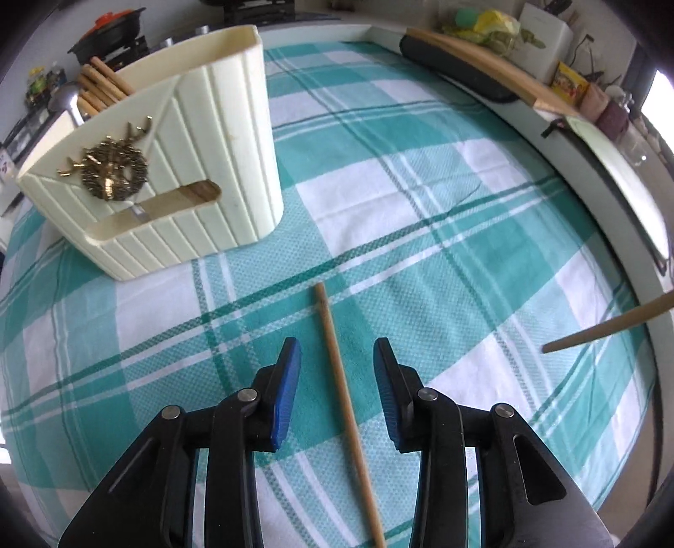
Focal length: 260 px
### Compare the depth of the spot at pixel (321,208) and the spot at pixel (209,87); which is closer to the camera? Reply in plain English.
The spot at pixel (209,87) is nearer.

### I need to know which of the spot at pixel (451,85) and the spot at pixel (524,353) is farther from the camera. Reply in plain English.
The spot at pixel (451,85), by depth.

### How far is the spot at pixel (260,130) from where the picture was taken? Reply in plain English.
Estimated at 109 millimeters.

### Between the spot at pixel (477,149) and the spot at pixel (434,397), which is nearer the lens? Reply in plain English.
The nearer one is the spot at pixel (434,397).

